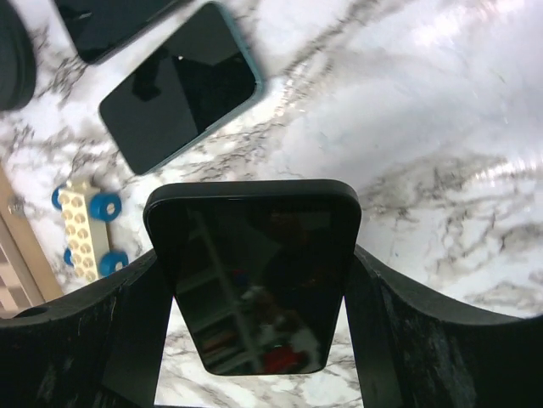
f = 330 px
From the camera's point of view, is pixel (418, 391) more than 5.9 inches away? (yes/no)
no
Which is nearest the camera out of pixel (122, 270) and pixel (416, 273)?
pixel (122, 270)
Relative to the camera, is pixel (417, 344) nearer than pixel (394, 179)? (yes/no)
yes
What is the true 3D distance from pixel (418, 391) to pixel (176, 314)? Use inches. A rough figure will do. Number only.
12
